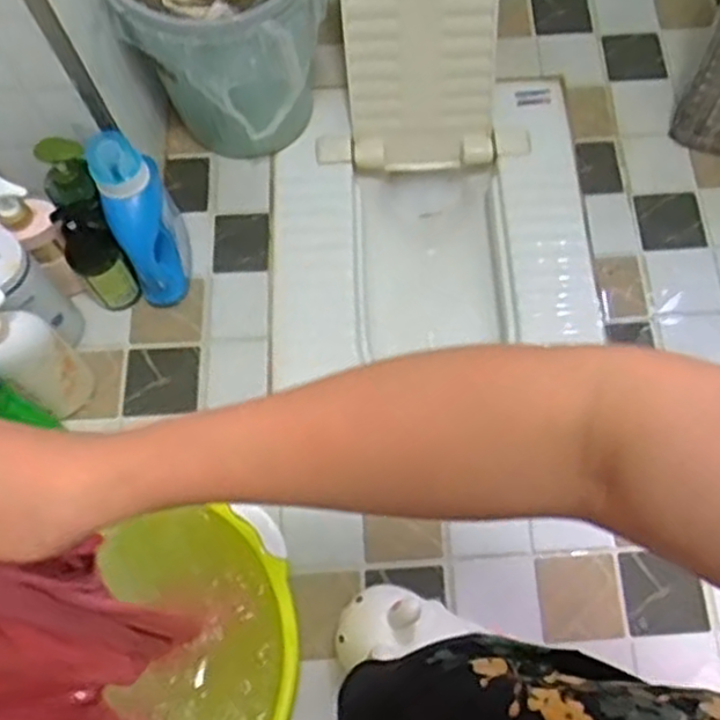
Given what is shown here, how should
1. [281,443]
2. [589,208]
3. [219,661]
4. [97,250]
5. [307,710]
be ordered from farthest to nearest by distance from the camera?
[589,208] → [97,250] → [307,710] → [219,661] → [281,443]

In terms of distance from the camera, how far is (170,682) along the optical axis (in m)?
0.78

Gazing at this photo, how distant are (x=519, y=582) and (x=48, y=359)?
23.18 inches

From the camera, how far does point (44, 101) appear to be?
0.94 m

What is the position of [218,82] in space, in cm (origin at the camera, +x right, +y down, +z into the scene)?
(-17.2, -34.1, 98.3)

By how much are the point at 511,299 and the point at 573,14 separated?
0.58 metres

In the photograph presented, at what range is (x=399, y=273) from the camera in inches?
45.88

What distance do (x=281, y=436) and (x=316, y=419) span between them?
0.02 meters

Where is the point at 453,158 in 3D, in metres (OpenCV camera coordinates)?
(0.147, -0.316, 1.217)

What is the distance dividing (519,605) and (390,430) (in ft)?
2.13

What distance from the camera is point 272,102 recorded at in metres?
1.02

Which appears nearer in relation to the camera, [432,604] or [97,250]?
[432,604]

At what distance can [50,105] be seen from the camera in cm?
94.7

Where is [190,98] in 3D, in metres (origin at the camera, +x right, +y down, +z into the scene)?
(-0.221, -0.345, 1.058)

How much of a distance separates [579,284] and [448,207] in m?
0.28

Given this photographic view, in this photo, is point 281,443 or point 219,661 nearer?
point 281,443

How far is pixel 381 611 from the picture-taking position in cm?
86.6

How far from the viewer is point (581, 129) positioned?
1212 millimetres

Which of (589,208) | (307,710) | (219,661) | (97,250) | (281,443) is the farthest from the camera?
(589,208)

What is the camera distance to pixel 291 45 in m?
0.98

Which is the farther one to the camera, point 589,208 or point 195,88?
point 589,208

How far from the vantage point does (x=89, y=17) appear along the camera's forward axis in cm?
93.1

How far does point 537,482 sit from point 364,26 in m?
0.93
